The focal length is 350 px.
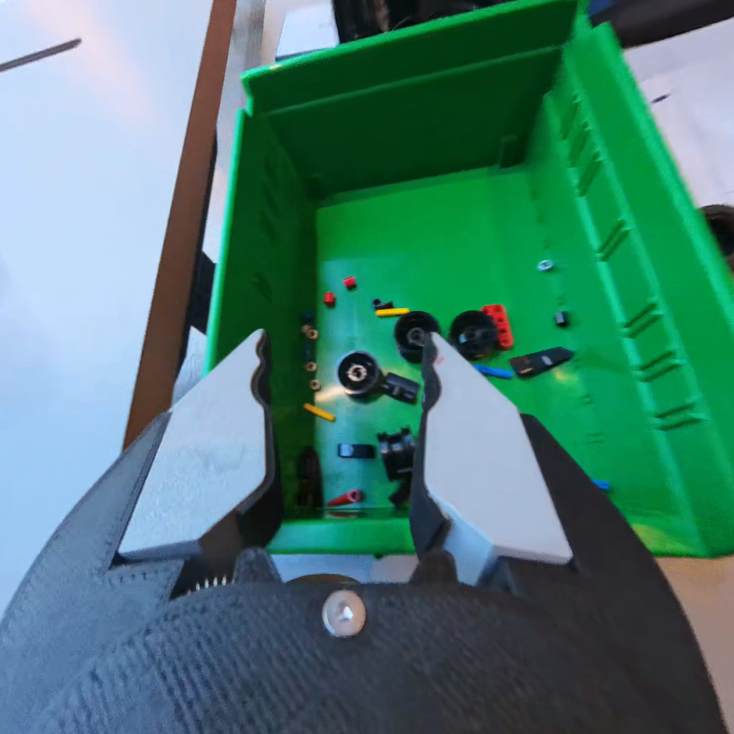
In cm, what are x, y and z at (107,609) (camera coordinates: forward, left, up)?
(5.1, 4.0, -3.7)

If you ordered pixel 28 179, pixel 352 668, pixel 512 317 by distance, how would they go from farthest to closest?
pixel 28 179 → pixel 512 317 → pixel 352 668

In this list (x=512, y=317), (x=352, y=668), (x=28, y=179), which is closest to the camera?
(x=352, y=668)

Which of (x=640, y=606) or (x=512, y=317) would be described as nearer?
(x=640, y=606)

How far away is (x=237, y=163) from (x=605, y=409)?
0.254 metres

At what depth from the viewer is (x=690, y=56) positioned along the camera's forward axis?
0.292 meters

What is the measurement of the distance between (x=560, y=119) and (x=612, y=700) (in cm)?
29.2

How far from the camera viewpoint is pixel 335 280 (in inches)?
11.16

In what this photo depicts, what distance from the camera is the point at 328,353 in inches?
10.34

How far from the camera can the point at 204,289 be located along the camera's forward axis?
0.274m

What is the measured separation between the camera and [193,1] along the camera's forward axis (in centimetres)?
33.7

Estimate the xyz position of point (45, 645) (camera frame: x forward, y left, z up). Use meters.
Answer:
(0.047, 0.046, -0.039)

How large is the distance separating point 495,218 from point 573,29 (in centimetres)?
10.8

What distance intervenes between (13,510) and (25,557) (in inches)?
1.09

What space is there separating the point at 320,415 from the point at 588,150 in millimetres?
225

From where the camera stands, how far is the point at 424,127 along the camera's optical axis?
10.43 inches

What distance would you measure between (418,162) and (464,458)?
283mm

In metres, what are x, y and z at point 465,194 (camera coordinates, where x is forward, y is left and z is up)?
(0.292, -0.078, 0.140)

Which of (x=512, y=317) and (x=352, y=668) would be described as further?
(x=512, y=317)

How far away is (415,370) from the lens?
0.249 m

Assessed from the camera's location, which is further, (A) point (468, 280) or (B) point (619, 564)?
(A) point (468, 280)

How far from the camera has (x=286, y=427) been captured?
0.719 feet

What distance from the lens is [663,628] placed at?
0.054 m
